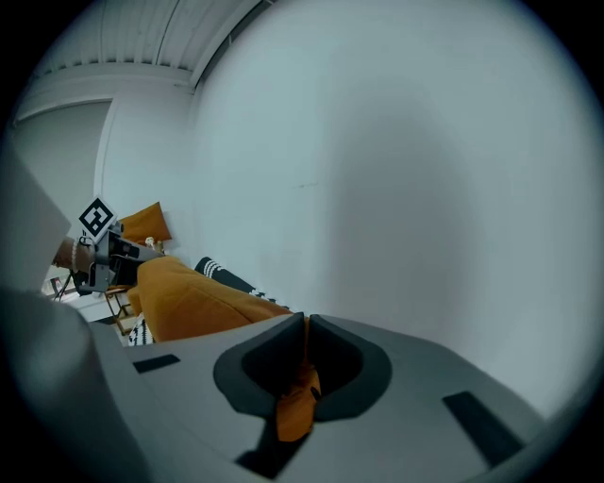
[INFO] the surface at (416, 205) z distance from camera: 21.5 centimeters.
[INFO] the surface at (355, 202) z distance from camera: 28.6 centimeters.
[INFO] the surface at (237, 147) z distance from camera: 55.4 centimeters.
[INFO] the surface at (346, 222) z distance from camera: 30.4 centimeters.
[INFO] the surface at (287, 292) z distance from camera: 46.5 centimeters.
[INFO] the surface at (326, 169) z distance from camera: 31.3 centimeters.
